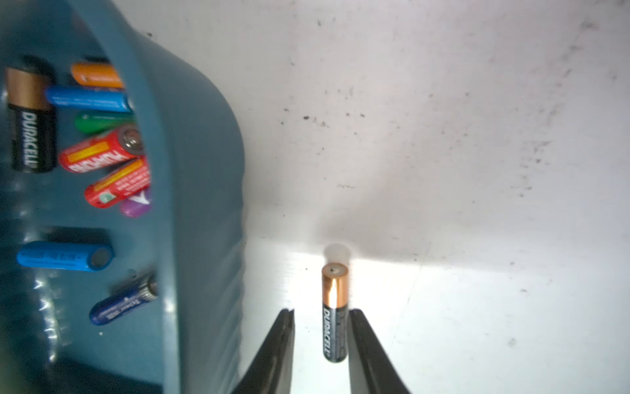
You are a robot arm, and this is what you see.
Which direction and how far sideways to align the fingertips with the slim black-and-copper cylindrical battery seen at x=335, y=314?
10 mm to the right

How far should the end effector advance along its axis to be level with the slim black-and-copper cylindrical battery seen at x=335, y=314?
about 11 mm

